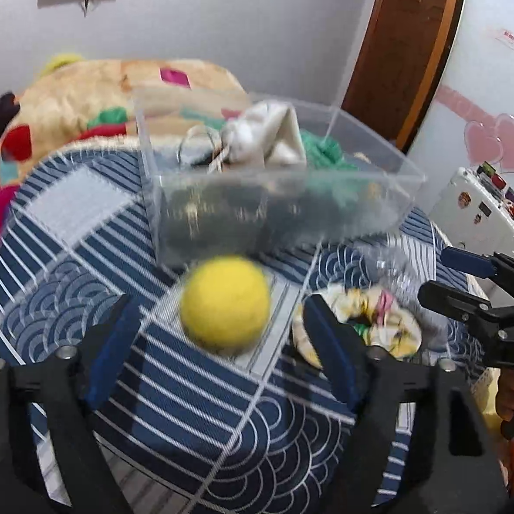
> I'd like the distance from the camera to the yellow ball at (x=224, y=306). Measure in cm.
The depth is 12.5 centimetres.
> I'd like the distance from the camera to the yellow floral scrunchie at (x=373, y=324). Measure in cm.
The depth is 14.3 centimetres.
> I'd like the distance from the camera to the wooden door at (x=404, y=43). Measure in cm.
The depth is 126.2 centimetres.
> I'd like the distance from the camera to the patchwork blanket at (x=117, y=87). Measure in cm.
The depth is 57.2 centimetres.
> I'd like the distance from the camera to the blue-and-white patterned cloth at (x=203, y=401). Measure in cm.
The depth is 11.6 centimetres.
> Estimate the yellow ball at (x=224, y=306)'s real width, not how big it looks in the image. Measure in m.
About 0.049 metres, judging by the image.
